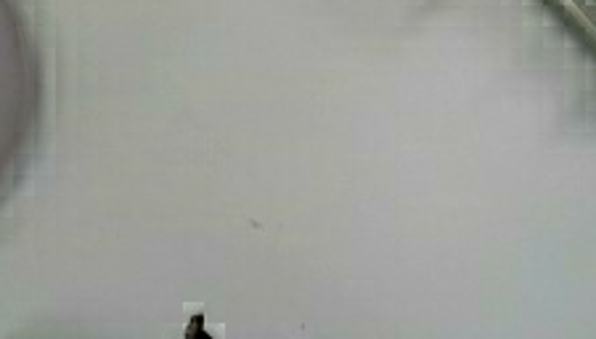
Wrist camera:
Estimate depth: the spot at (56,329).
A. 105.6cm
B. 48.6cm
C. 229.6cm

B. 48.6cm

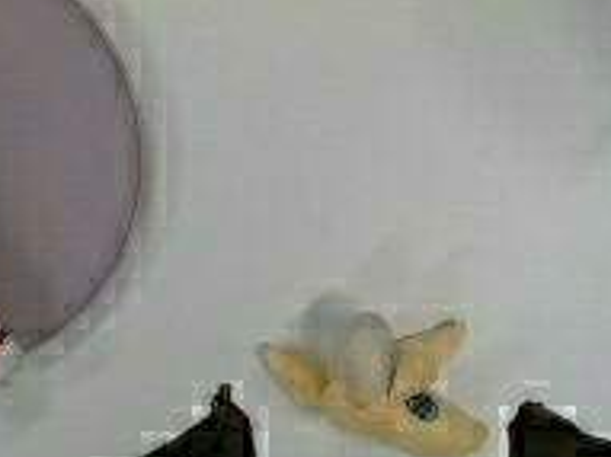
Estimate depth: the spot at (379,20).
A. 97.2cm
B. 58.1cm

B. 58.1cm

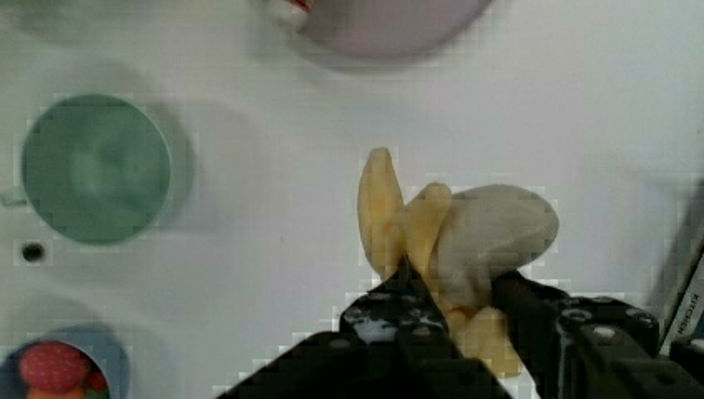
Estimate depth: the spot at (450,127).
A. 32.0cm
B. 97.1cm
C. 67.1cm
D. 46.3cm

D. 46.3cm

